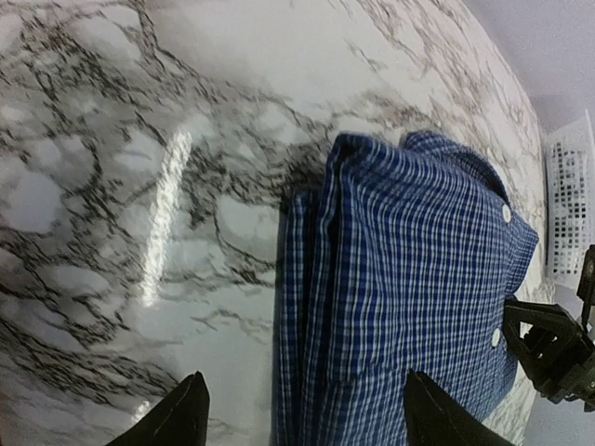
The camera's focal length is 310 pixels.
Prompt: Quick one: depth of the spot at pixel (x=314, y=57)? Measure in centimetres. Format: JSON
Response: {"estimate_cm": 14.9}

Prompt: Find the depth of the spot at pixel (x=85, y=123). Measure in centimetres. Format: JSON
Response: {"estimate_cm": 9.0}

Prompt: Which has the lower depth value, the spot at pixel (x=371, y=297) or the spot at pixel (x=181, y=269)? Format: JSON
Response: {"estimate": "spot at pixel (x=181, y=269)"}

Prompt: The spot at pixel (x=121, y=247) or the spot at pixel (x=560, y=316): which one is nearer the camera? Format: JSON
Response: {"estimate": "spot at pixel (x=121, y=247)"}

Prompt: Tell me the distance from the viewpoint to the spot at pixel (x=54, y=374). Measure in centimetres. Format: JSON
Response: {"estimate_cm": 8.1}

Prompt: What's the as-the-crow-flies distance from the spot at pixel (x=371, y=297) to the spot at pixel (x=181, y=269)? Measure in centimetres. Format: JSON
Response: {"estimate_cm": 8.0}

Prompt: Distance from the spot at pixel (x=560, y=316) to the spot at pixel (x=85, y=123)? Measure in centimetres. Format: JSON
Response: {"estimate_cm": 37.3}

